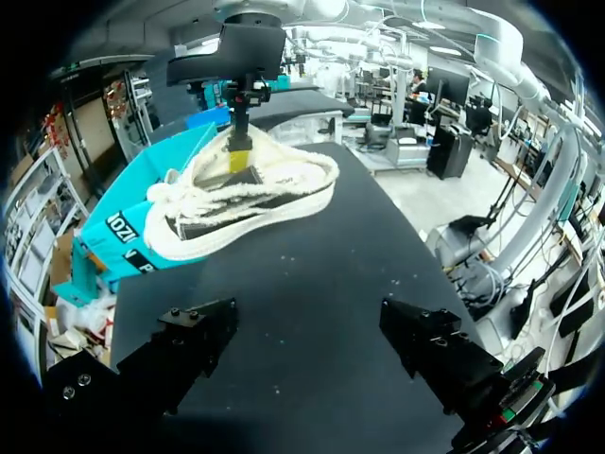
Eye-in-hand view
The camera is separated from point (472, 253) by 80.4 cm.
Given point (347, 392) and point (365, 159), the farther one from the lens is point (365, 159).
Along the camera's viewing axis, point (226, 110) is 107.7 cm out.
